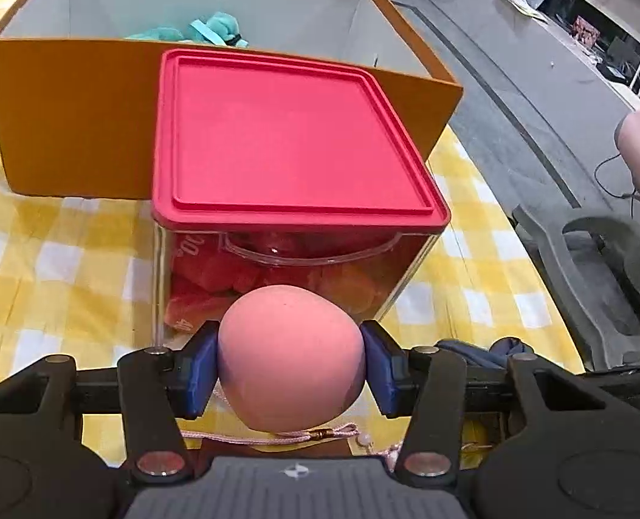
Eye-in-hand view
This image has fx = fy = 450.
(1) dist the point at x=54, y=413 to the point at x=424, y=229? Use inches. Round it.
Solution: approx 6 in
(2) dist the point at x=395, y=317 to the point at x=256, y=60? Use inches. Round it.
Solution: approx 7 in
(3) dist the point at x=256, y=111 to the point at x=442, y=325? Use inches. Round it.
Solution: approx 7 in
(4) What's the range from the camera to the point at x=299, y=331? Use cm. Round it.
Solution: It's 12 cm away.
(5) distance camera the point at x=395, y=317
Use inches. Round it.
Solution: Close to 11 in.
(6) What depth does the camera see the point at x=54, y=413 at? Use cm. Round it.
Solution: It's 7 cm away.
